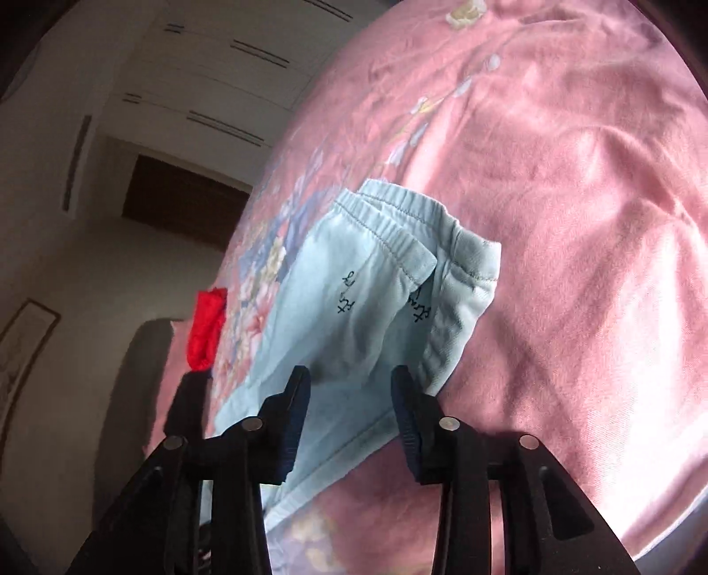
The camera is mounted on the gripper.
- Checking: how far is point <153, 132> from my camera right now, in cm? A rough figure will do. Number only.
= 153
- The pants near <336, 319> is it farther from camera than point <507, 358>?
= yes
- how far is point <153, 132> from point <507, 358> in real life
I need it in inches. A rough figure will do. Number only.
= 108
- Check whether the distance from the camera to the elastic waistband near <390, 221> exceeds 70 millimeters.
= yes
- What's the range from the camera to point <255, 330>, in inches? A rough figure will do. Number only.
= 15
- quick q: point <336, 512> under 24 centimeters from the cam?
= yes
